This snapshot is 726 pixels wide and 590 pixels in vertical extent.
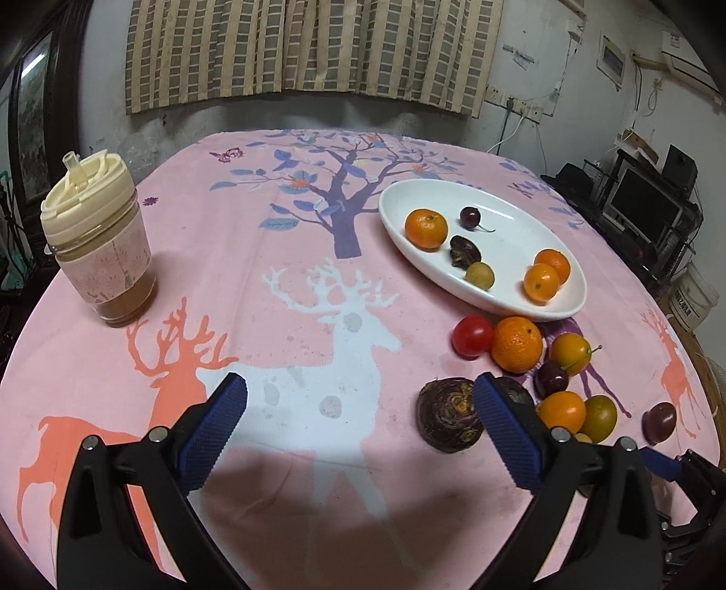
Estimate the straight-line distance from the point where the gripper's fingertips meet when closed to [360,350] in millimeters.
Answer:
55

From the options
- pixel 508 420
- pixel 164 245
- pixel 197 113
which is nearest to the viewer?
pixel 508 420

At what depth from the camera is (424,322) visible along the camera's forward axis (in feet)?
0.688

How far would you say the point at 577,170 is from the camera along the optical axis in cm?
90.2

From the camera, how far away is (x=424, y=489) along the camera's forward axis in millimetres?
123

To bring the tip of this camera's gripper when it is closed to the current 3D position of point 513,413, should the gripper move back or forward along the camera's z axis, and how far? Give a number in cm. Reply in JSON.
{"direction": "back", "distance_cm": 5.4}

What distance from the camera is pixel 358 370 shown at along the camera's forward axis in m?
0.174

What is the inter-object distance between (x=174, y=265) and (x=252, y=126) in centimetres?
98.2

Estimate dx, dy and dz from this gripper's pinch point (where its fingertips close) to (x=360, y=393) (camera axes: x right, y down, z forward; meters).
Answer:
(0.001, 0.022, 0.032)

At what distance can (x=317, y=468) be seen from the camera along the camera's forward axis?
12.6cm

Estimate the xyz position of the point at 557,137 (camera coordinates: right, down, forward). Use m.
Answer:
(1.016, -0.826, 0.979)

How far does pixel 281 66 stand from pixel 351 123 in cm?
38.5

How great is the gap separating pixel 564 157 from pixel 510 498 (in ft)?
5.343

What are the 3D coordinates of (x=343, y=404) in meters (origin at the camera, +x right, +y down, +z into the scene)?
(-0.009, 0.062, 0.156)

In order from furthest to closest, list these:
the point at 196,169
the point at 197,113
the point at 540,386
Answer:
the point at 197,113
the point at 196,169
the point at 540,386

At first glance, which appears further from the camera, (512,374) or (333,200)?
(333,200)

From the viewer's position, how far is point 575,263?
0.872 ft

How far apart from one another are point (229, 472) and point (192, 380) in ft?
0.205

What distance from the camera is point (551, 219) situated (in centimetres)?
42.2

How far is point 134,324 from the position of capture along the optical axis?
16.8 centimetres

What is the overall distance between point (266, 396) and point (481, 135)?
1310 millimetres

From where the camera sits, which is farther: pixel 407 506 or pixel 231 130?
pixel 231 130

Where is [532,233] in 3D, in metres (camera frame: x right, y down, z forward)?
(0.244, -0.092, 0.331)

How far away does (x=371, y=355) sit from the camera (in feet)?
0.601

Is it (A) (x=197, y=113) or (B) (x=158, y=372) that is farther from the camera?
(A) (x=197, y=113)

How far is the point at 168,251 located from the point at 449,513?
310 mm

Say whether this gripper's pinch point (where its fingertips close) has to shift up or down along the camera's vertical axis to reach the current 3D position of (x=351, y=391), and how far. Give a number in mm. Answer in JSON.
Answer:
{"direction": "down", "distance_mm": 21}
